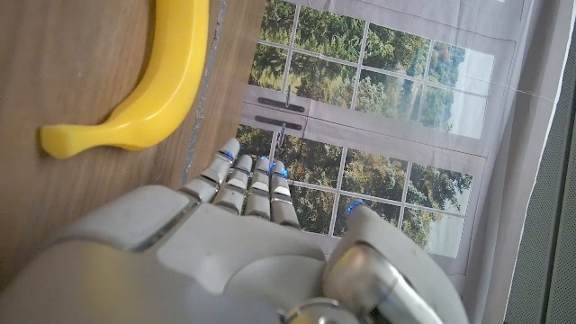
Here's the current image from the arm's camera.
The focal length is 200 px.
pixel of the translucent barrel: Not found.
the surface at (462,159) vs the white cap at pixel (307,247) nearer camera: No white cap in this image.
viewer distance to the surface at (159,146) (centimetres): 19.1
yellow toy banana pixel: (148,85)
